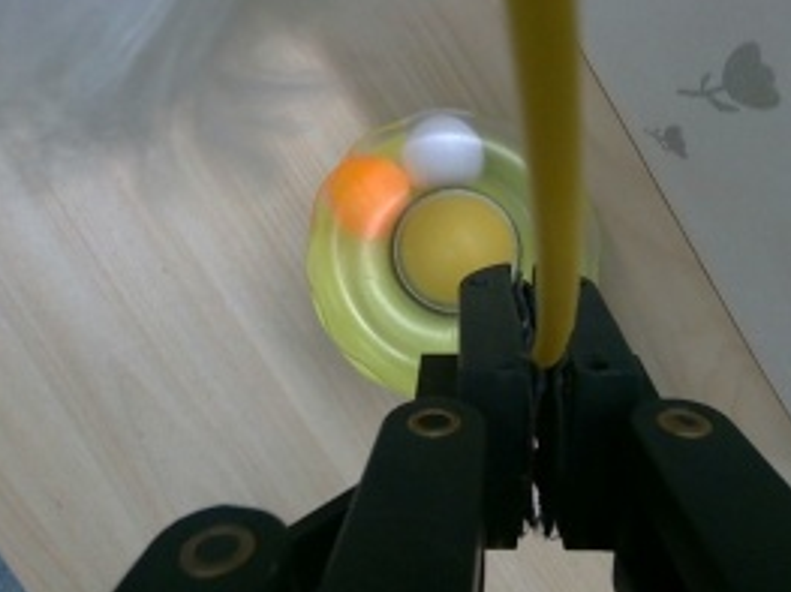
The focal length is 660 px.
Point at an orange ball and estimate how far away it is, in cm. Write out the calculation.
Location: (365, 184)
Edges: (345, 226), (386, 159)
Size in the image = sqrt((386 - 345)^2 + (226 - 159)^2) = 79 px
Physical size ≈ 2.2 cm
Distance = focal length * physical size / size in the image = 660 * 2.2 / 79 = 18.4 cm
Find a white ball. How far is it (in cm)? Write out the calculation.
Location: (437, 163)
Edges: (443, 115), (443, 184)
Size in the image = 184 - 115 = 69 px
Physical size ≈ 2.1 cm
Distance = focal length * physical size / size in the image = 660 * 2.1 / 69 = 20.1 cm
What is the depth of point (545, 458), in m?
0.087
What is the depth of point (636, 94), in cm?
22.5
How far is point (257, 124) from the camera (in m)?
0.231
